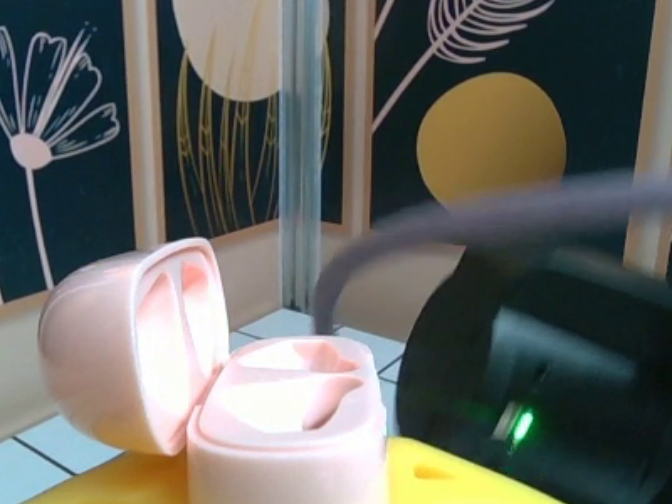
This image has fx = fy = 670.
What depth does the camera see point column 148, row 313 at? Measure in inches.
2.9

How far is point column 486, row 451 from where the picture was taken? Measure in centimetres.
17.1

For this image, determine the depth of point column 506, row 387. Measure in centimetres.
17.0

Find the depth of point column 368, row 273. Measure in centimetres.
90.1

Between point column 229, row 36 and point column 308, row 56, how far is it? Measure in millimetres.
124

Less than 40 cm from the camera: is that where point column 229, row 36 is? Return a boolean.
False

